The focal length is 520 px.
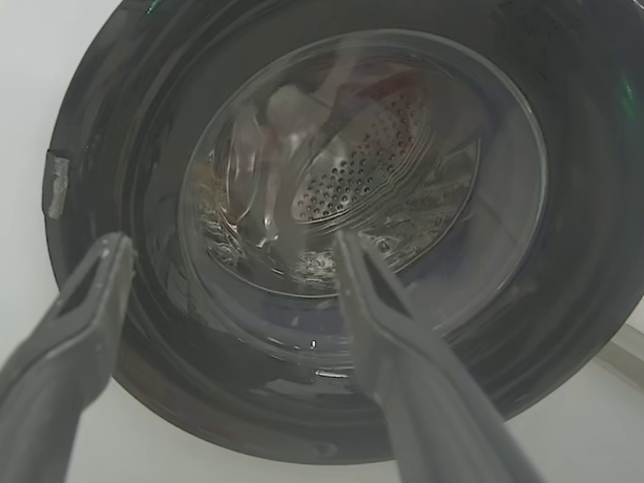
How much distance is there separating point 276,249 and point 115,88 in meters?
0.227

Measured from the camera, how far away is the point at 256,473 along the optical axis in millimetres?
595

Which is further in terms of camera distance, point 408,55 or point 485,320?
point 485,320

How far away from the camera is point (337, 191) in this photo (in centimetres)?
48.4

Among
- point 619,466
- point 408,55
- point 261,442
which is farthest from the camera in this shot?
point 619,466

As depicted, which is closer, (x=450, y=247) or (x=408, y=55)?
(x=408, y=55)

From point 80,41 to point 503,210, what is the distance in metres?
0.374

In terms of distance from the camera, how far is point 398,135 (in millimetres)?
464

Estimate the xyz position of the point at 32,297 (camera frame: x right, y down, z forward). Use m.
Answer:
(-0.255, 0.051, 0.428)

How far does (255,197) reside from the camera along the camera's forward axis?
0.468 m

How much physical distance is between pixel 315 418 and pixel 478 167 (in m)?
0.280

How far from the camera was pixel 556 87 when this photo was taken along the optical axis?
1.335 feet

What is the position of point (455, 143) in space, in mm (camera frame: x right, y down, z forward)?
(114, -86, 465)

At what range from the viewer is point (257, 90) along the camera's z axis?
1.281 feet

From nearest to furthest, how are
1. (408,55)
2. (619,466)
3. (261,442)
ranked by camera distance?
(408,55) → (261,442) → (619,466)

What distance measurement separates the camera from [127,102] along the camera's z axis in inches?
13.28

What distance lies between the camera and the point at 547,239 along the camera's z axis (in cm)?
46.9

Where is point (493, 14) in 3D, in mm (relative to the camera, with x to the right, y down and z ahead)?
(122, -164, 381)

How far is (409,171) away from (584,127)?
0.456ft

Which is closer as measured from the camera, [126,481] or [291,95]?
[291,95]

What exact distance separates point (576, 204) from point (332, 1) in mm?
259

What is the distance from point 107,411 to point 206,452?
0.121m

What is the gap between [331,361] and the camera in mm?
519
